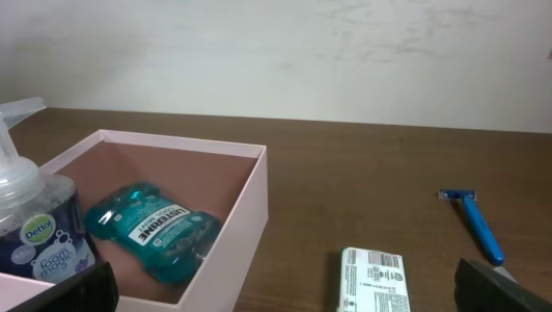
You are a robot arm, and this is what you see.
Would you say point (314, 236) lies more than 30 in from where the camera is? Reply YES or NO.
NO
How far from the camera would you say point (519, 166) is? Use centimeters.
I'd estimate 48.3 cm.
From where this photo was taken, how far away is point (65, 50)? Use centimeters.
I'd estimate 63.5 cm.
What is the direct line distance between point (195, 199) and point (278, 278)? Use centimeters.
Somewhere around 13.9 cm.
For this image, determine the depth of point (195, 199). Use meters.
That's 0.390 m.
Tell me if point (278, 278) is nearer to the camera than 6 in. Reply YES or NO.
NO
